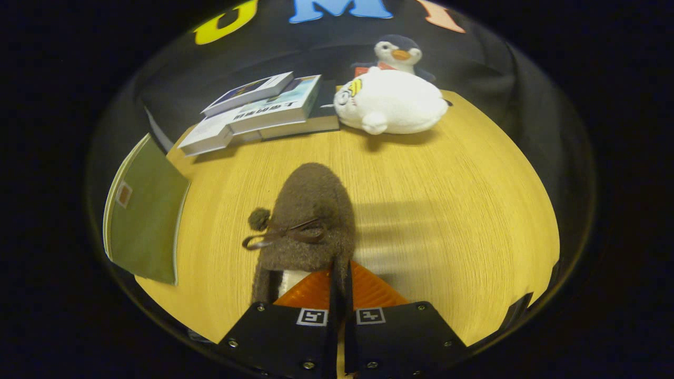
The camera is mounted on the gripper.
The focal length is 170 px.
Operator: What depth does the camera see the tabletop at (448, 211) at?
Robot: approx. 0.187 m
Operator: Tell me if the brown fuzzy shoe at (307, 221) is nearer to the camera than 0.06 m. Yes or no?
Robot: no
Operator: Quick one: depth of the point at (243, 137)?
Robot: approx. 0.288 m
